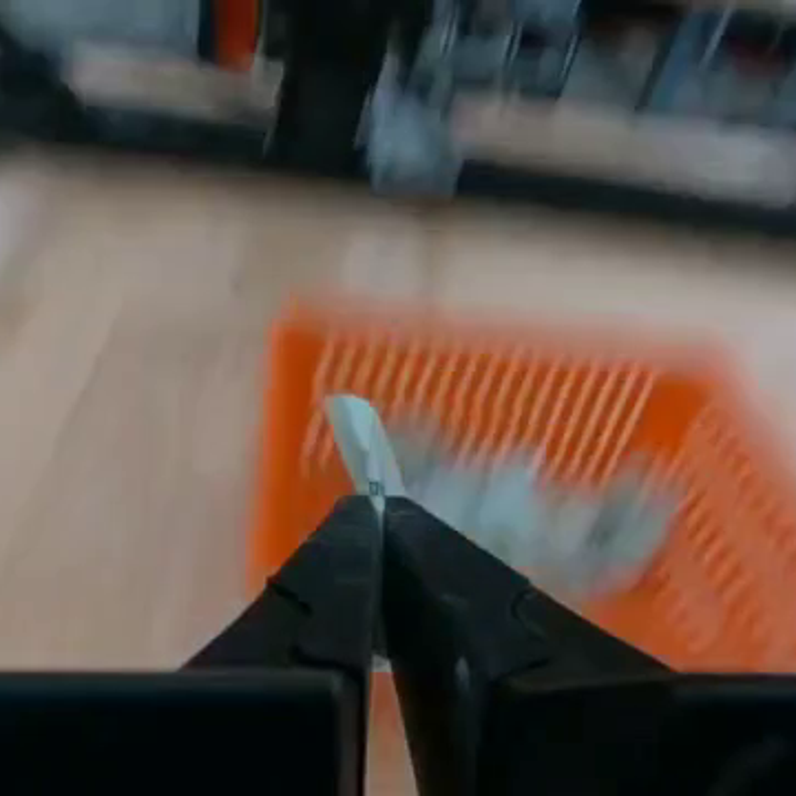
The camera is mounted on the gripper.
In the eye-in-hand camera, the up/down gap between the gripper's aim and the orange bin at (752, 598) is 0.069 meters down.
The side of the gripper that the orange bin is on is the right.
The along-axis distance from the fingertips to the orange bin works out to 0.076 meters.
